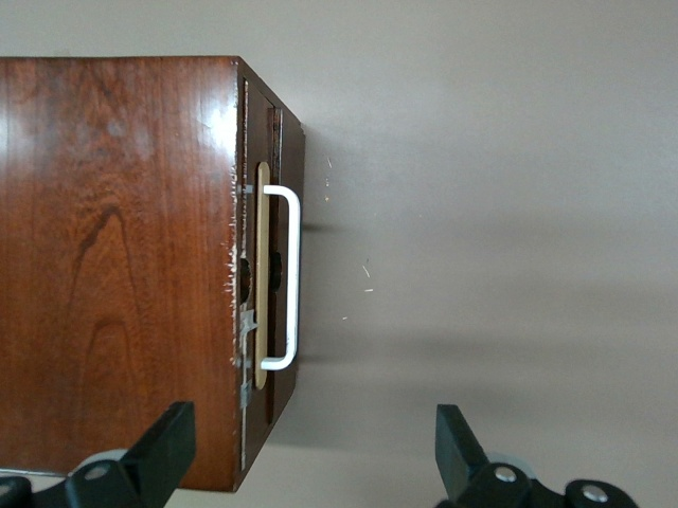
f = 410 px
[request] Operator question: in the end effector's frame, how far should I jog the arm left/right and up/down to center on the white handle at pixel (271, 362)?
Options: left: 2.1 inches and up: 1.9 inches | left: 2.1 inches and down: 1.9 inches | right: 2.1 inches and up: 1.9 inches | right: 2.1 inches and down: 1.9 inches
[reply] left: 2.1 inches and down: 1.9 inches
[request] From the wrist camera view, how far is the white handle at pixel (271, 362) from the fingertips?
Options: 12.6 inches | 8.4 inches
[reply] 8.4 inches
